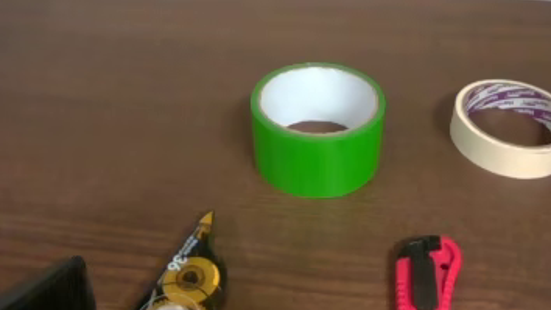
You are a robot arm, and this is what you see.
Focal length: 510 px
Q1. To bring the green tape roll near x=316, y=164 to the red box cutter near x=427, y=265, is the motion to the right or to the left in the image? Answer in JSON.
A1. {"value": "right"}

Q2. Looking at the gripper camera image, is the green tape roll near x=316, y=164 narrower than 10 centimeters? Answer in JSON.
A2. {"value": true}

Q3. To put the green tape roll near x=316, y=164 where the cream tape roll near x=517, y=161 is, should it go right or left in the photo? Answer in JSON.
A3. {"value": "right"}

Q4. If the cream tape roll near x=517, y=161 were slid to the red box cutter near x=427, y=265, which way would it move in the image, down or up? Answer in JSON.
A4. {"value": "down"}

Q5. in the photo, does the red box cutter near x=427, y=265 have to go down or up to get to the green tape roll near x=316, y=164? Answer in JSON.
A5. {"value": "up"}

